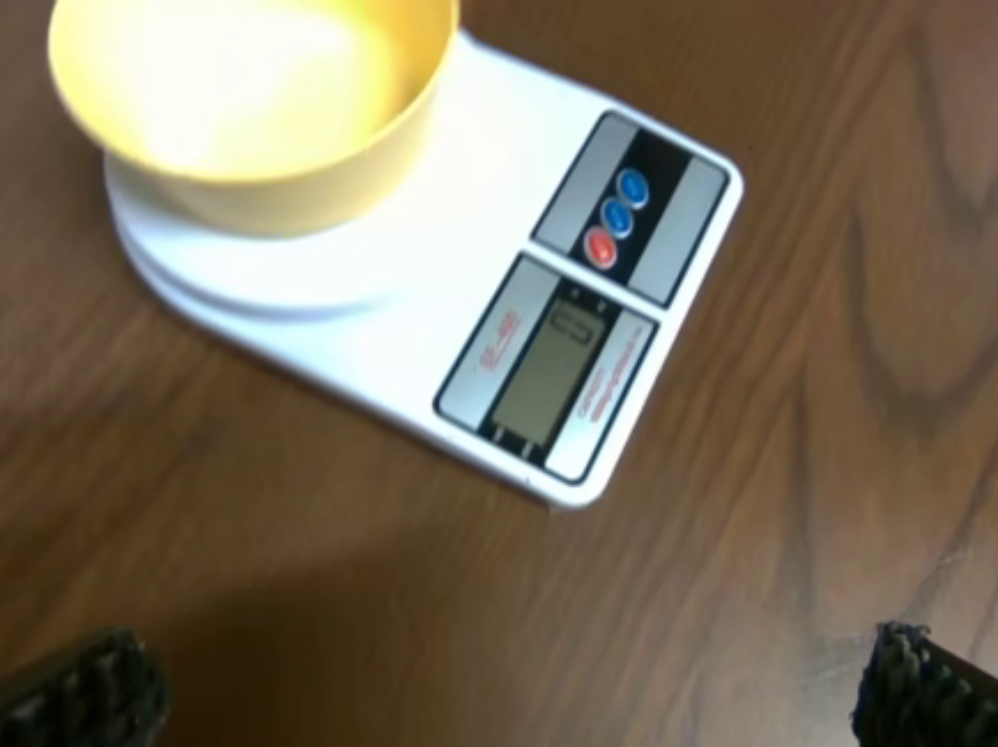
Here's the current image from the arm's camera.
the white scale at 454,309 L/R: Left.
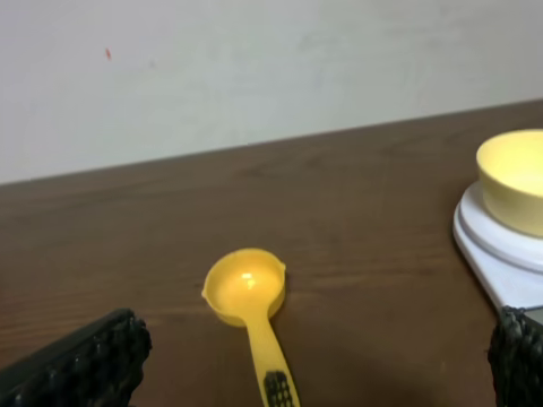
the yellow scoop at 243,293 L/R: Left.
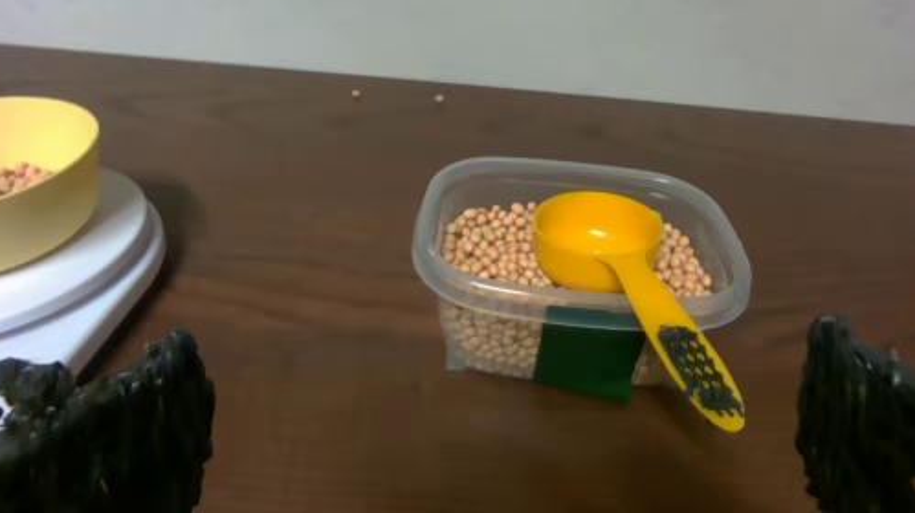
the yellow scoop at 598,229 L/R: Right.
